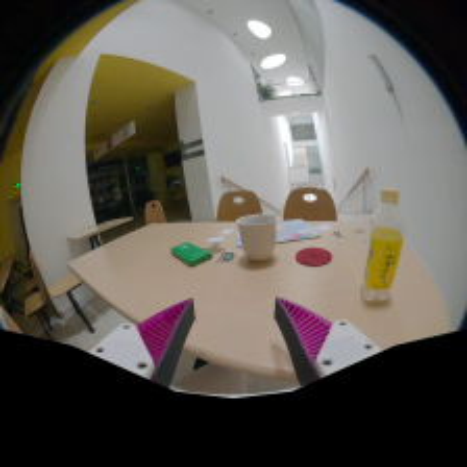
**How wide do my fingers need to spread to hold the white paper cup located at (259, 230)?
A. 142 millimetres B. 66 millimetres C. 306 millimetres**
B.

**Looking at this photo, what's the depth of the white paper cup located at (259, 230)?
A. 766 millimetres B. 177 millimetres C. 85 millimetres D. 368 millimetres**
D.

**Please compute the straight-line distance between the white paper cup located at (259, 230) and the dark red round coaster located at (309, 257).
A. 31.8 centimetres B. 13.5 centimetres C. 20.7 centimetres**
B.

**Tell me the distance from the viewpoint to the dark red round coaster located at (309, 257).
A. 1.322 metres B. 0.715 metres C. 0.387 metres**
C.

